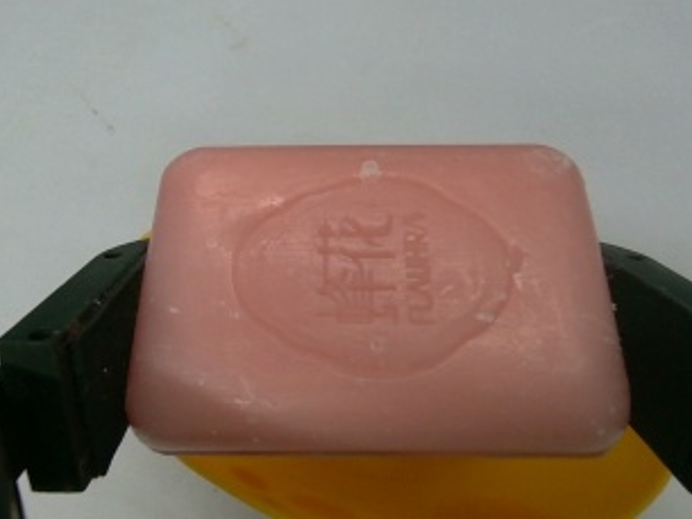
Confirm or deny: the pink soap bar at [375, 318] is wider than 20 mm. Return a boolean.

true

